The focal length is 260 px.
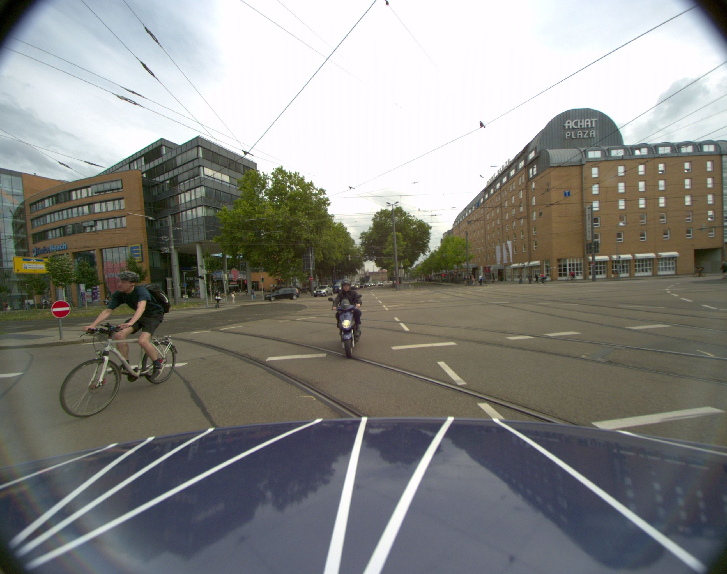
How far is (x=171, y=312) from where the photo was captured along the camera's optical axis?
859 inches

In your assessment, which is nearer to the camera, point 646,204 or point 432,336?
point 432,336

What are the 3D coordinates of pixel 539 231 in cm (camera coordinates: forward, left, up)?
(4685, -3208, 1062)

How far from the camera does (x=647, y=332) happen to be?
23.2ft

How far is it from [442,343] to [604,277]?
175ft

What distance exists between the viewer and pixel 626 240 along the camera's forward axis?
4308 cm

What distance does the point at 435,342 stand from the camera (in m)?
7.18

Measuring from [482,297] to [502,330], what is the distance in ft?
45.5

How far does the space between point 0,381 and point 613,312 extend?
734 inches

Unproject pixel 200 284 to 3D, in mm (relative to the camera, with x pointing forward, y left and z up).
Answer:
(52903, 34044, 1051)

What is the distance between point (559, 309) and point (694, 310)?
4217 mm

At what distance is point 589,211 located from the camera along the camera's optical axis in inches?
1666

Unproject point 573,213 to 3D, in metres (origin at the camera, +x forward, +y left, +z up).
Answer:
(42.96, -35.13, 12.79)

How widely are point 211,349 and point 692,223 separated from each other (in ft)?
233

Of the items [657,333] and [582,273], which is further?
[582,273]

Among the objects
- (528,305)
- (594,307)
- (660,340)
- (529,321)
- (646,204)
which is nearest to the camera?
(660,340)

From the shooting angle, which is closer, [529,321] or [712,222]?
[529,321]

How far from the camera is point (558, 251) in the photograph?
43.1 meters

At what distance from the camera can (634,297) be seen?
1527 cm

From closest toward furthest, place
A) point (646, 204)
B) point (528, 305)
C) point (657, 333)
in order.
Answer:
1. point (657, 333)
2. point (528, 305)
3. point (646, 204)

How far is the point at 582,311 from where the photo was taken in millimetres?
11237

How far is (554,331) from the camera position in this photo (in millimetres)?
7648

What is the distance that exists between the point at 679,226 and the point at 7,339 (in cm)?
7720
